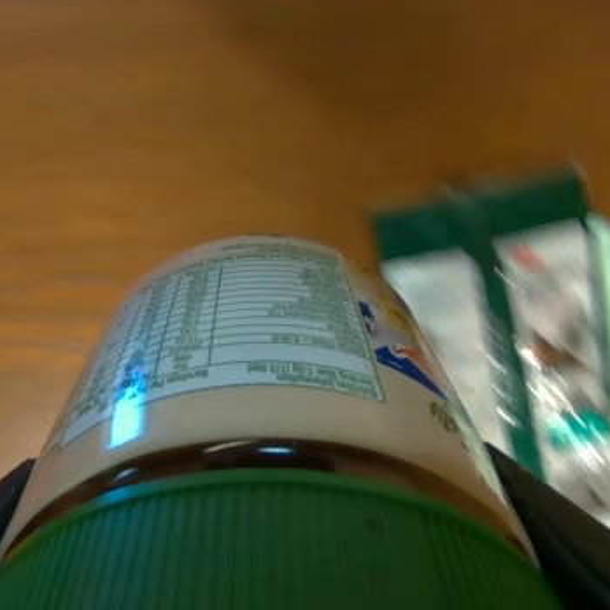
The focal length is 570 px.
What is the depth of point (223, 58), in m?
0.358
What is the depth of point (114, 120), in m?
0.356
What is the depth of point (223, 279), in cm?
8.8
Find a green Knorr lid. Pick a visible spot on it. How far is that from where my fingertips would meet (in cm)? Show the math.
Where the fingertips would meet: pixel (244, 501), depth ≈ 9.5 cm
Green Knorr lid: pixel (225, 539), depth ≈ 5.0 cm
Ahead = object depth - fingertip depth = 5.0 - 9.5 = -4.5 cm
Right of the fingertips ≈ -0.2 cm
Down from the fingertips ≈ -1.3 cm
Distance = sqrt(ahead^2 + right^2 + down^2) = sqrt((-4.5)^2 + (-0.2)^2 + (-1.3)^2) = 4.7 cm
